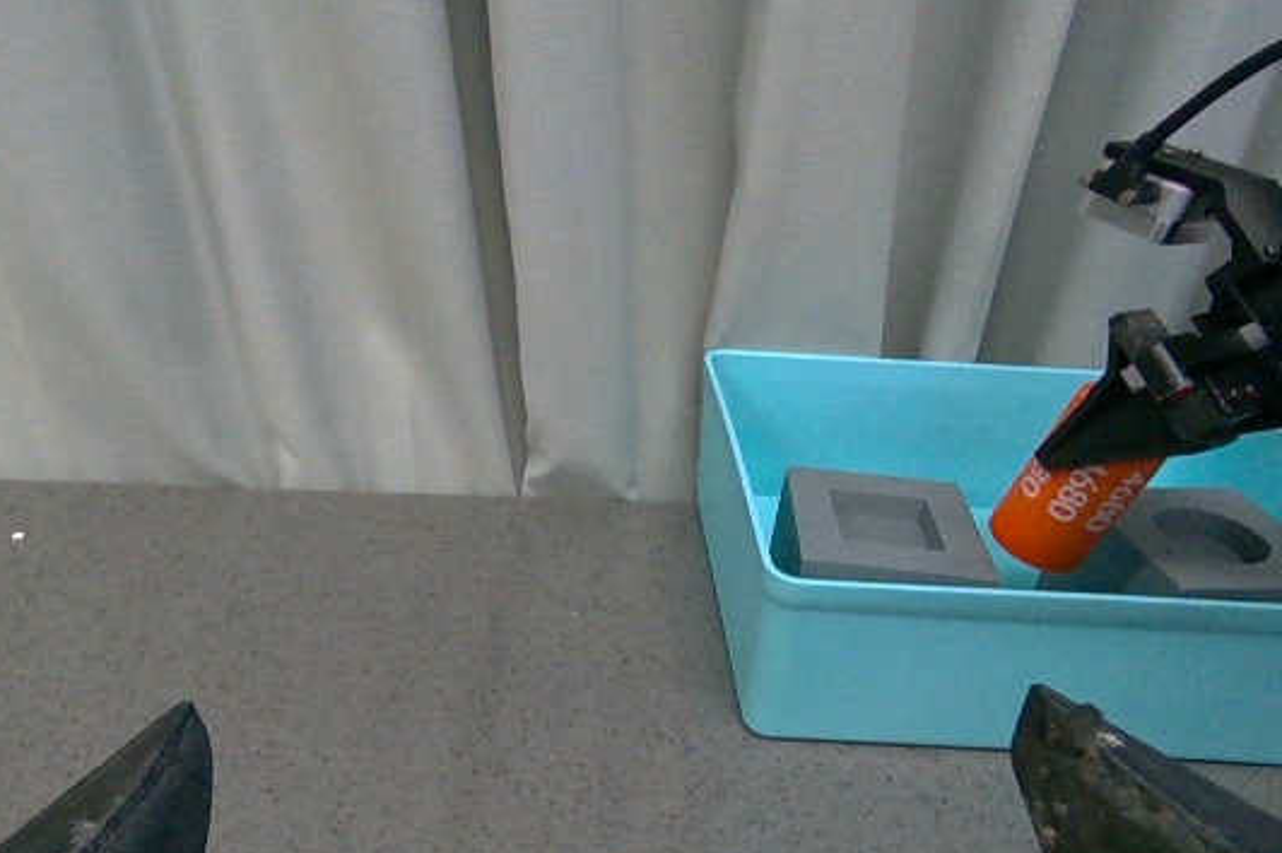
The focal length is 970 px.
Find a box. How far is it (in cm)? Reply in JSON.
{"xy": [834, 656], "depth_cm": 42.8}
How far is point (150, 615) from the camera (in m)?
0.534
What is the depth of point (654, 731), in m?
0.471
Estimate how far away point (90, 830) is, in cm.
7.7
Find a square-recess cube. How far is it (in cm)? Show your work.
Position in the image: (878, 528)
Edges: (778, 520), (980, 533)
Span in pixels = sqrt((980 - 778)^2 + (533 - 520)^2) = 202 px
Real span: about 9.6 cm
Distance from the camera = focal length * real span / span in pixels = 970 * 9.6 / 202 = 46.1 cm
